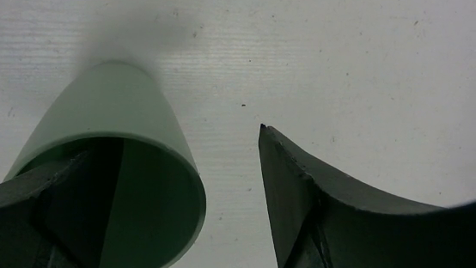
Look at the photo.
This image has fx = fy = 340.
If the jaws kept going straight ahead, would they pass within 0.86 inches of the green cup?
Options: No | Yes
No
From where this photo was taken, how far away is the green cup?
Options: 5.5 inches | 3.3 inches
5.5 inches
